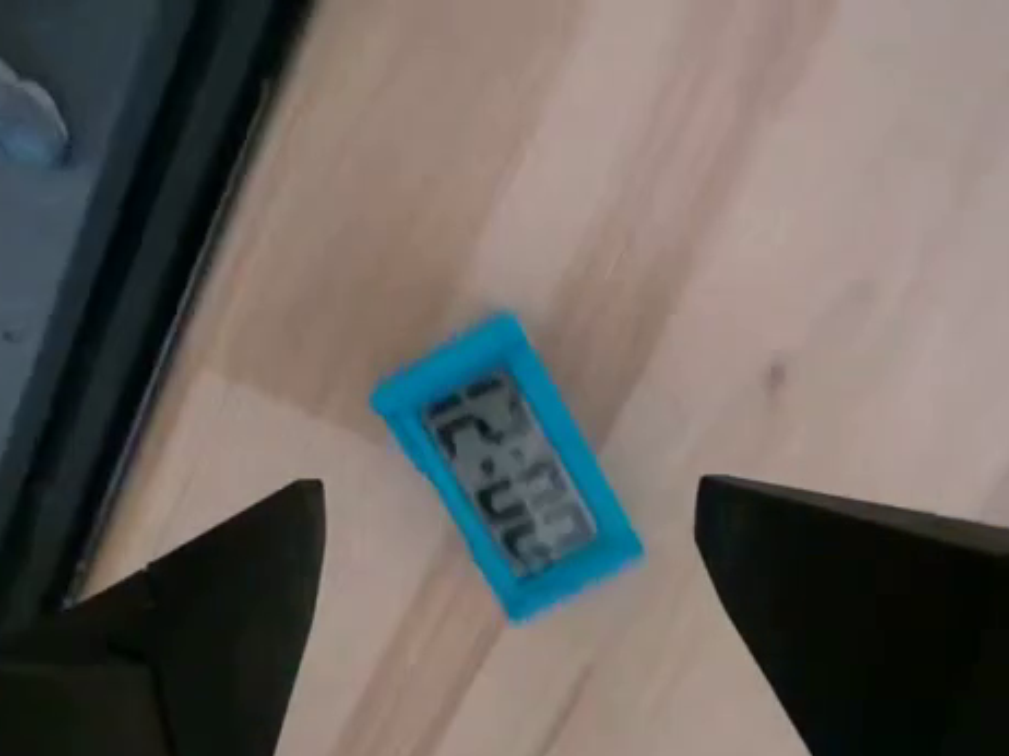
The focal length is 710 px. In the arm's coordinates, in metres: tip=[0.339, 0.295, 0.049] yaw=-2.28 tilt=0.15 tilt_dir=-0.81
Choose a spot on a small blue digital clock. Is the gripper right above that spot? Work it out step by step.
Small blue digital clock: at (512, 464)
Going straight down, the gripper lands at: (501, 435)
Gap right in the image ≈ 0.002 m
Gap up in the image ≈ -0.007 m
Image right, in the arm's axes = (cos(yaw), sin(yaw)) = (cos(-2.28), sin(-2.28)) = (-0.651, -0.759)
Image up, in the arm's axes = (-sin(yaw), cos(yaw)) = (0.759, -0.651)
Move = gap right × image right + gap up × image up = 0.002 × (-0.651, -0.759) + (-0.007) × (0.759, -0.651) = (-0.007, 0.003) m
Target = tip + move = (0.339, 0.295) + (-0.007, 0.003) = (0.332, 0.298) m
Distance to move = √((-0.007)² + 0.003²) = 0.008 m
Lined up (within 0.02 m)? 0.008 < 0.02, so yes
